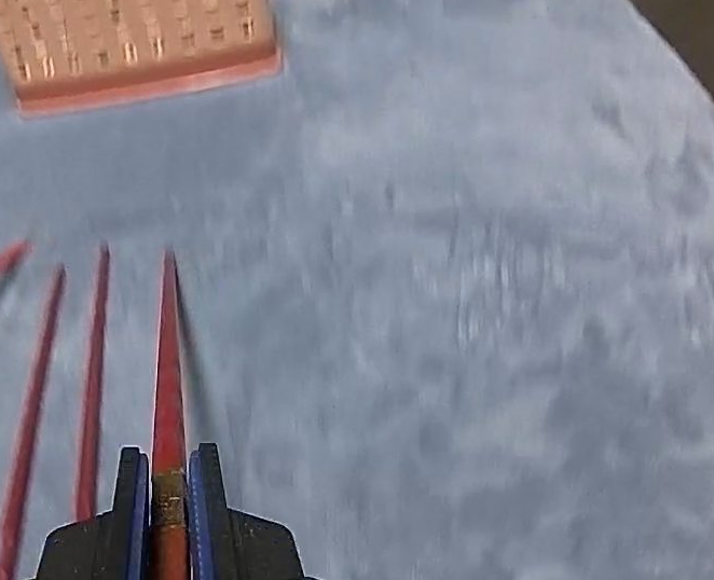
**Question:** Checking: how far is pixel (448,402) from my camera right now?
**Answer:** 25.6cm

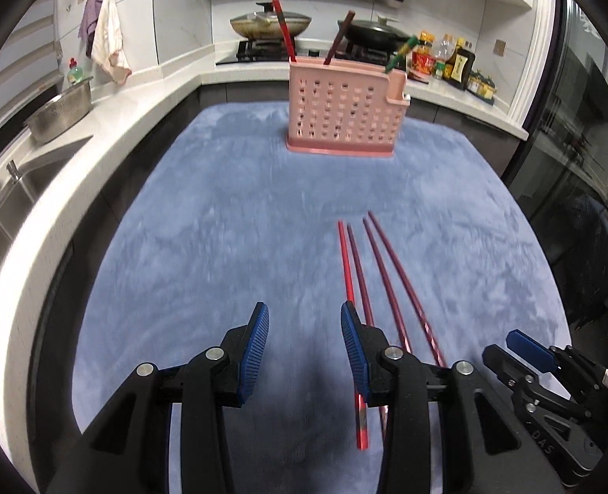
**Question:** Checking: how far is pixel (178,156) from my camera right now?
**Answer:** 35.1cm

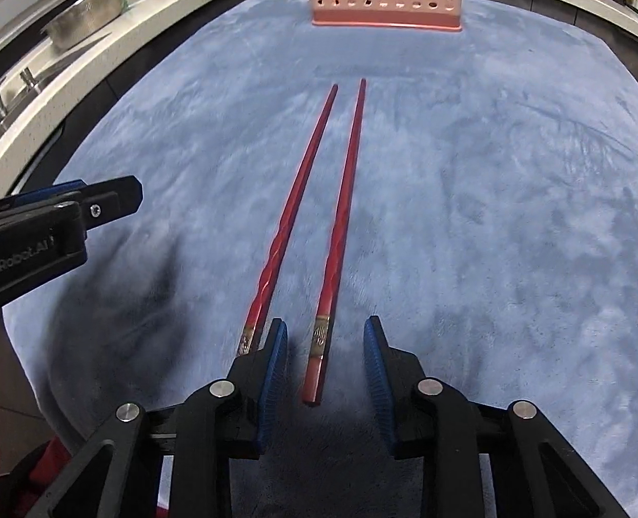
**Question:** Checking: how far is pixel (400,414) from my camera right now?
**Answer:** 7.3cm

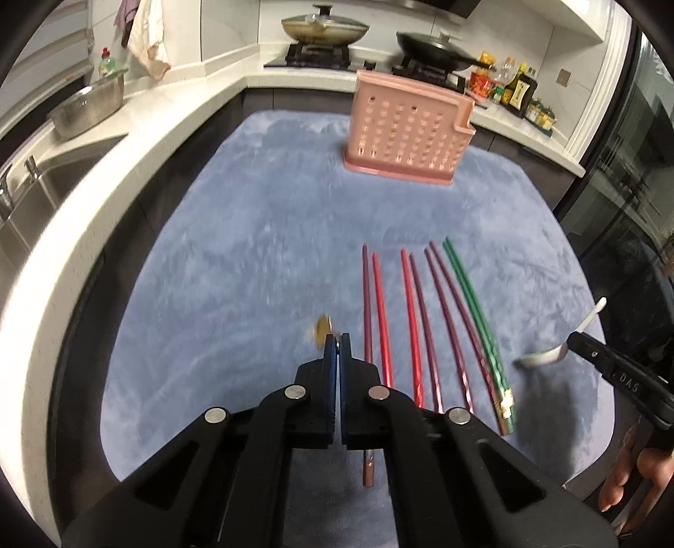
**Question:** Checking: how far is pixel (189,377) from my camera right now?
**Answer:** 18.6cm

